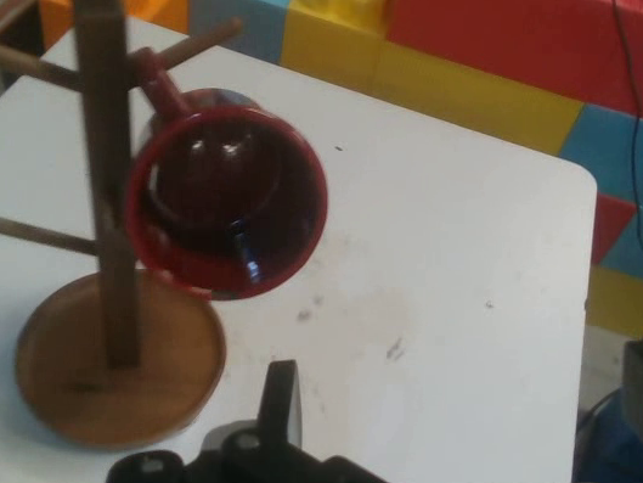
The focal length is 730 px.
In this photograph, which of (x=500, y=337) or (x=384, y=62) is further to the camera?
(x=384, y=62)

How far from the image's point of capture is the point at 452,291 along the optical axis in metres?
0.653

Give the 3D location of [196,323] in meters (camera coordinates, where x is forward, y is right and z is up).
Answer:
(0.570, -0.097, -0.063)

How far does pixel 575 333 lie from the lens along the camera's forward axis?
2.112ft

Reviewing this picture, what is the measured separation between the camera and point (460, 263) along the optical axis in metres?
0.677

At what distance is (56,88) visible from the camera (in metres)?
0.743

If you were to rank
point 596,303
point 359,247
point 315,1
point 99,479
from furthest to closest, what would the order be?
1. point 596,303
2. point 315,1
3. point 359,247
4. point 99,479

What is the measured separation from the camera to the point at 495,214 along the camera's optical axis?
72.4cm

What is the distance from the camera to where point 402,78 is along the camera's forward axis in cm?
109.5

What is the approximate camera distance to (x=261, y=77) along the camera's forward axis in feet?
2.643

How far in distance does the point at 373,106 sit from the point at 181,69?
21.0 centimetres

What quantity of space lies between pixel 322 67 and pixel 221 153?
2.411 feet

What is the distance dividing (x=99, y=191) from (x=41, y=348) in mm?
190

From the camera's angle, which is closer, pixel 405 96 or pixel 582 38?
pixel 582 38

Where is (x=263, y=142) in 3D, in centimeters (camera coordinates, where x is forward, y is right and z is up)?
(42.7, -3.4, 5.7)

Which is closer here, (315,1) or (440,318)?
(440,318)

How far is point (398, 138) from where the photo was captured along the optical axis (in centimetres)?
77.6

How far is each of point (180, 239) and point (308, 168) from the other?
0.091 m

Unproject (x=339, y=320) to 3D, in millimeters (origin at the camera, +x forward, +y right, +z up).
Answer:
(615, 15, -66)

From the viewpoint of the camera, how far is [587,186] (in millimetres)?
770

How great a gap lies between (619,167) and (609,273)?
0.790 ft

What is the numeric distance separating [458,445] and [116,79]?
1.214ft

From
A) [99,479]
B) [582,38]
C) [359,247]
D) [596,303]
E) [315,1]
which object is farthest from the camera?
[596,303]
